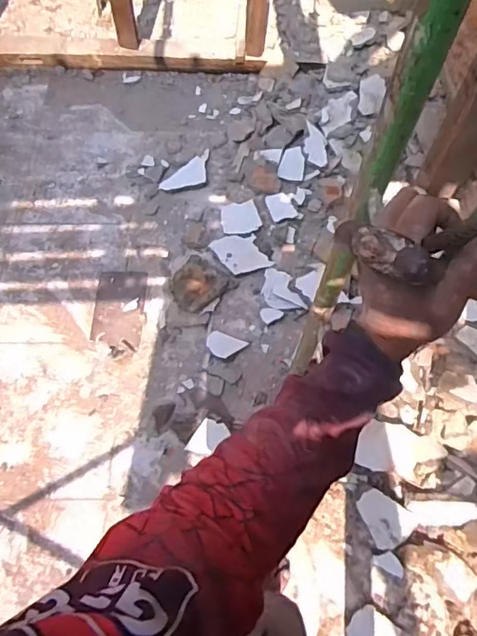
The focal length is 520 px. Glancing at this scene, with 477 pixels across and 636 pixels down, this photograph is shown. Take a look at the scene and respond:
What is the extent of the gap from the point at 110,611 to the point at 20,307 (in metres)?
1.330

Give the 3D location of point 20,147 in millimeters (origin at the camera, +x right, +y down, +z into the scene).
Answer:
(-749, -586, 1688)

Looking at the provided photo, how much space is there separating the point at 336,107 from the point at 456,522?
1305 millimetres

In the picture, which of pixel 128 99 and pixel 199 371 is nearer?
pixel 199 371

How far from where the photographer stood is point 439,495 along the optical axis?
1.335m

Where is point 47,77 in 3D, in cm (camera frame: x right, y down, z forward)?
(-73.8, -92.7, 184.4)

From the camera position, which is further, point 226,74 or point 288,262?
point 226,74

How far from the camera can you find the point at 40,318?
1.506 m

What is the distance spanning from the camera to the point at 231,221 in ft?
5.315

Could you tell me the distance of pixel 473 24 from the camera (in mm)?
1452

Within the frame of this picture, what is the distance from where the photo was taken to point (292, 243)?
1.596 metres

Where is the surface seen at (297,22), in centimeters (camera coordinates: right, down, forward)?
(23.6, -118.4, 187.7)

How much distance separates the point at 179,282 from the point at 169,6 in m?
1.315

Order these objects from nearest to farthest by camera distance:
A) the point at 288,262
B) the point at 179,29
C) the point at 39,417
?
the point at 39,417 < the point at 288,262 < the point at 179,29

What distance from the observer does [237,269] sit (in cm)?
155.3

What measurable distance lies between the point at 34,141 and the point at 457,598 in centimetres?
176.8

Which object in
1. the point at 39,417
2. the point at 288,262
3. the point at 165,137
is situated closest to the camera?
the point at 39,417

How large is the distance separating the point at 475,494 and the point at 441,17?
1.212 meters

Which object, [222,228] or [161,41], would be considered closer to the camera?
[222,228]

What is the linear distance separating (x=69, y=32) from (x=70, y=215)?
2.988ft

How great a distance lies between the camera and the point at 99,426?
1.412m

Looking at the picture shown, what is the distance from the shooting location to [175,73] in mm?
1868

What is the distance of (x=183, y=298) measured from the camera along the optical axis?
58.79 inches
